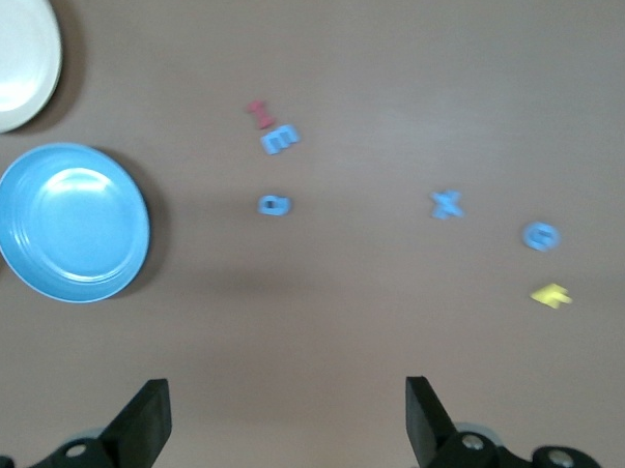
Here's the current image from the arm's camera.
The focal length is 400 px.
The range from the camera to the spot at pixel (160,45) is forty-seven centimetres.
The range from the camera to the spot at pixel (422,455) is thirteen centimetres.
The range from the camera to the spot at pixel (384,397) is fifty-three centimetres.
